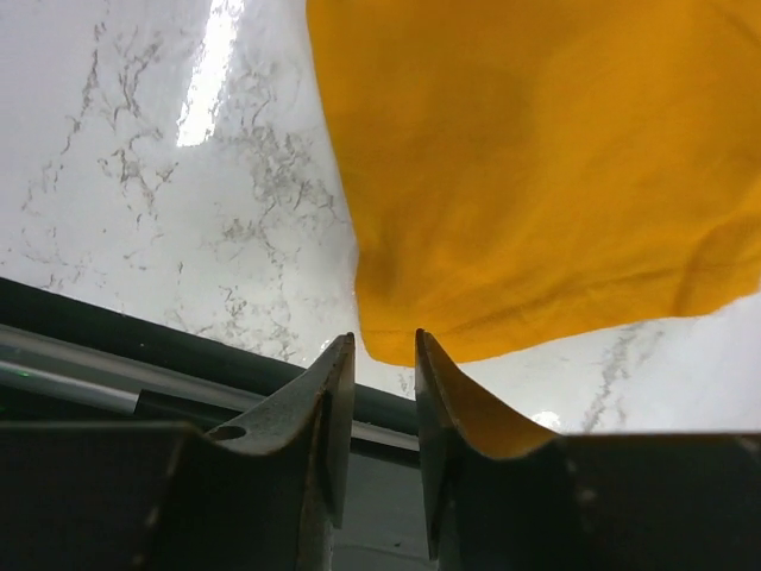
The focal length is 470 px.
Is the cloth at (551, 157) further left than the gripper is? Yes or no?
no
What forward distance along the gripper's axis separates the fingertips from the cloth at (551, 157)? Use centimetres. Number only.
4.8
